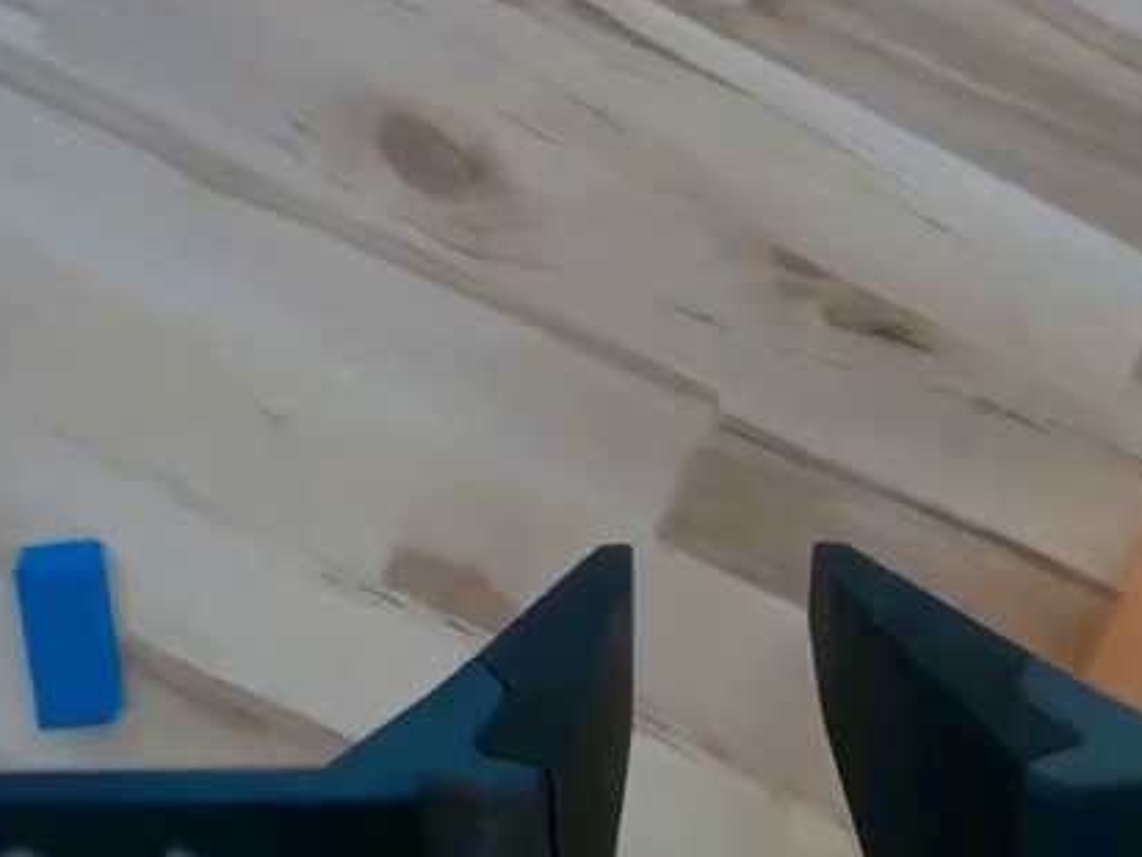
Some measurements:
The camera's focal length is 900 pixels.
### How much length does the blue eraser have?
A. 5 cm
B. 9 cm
A

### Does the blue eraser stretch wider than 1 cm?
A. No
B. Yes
B

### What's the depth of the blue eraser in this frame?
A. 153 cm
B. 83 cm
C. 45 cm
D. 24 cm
D

